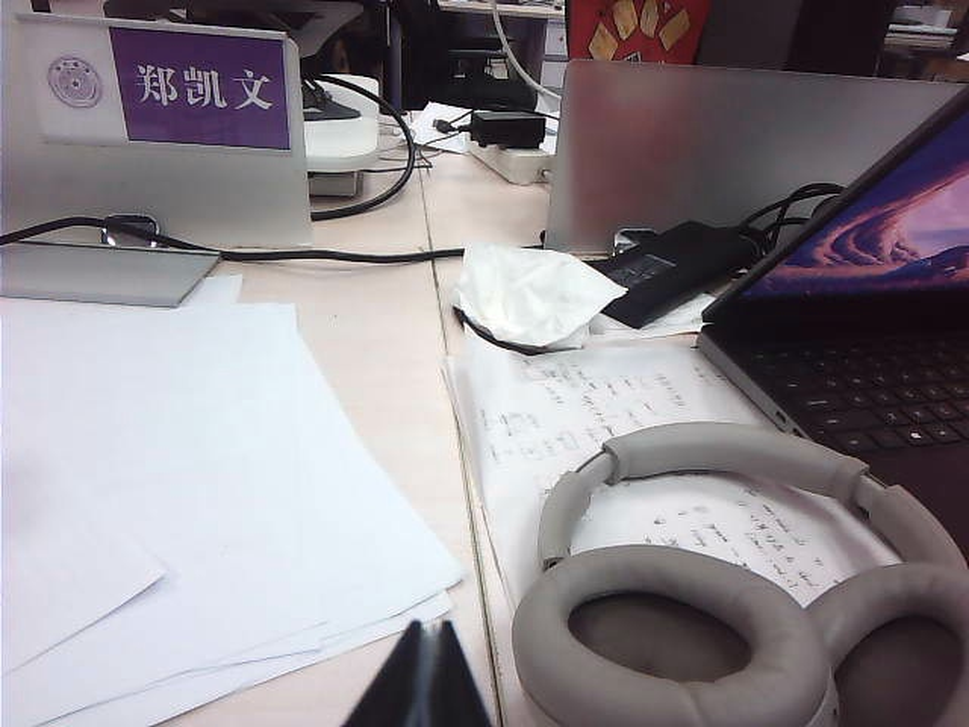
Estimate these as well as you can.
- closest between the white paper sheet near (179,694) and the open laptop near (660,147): The white paper sheet
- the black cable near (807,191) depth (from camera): 624 millimetres
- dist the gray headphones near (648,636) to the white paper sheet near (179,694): 162 millimetres
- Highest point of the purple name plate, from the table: 159 millimetres
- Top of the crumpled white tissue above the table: 52 millimetres
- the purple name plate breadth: 79 millimetres
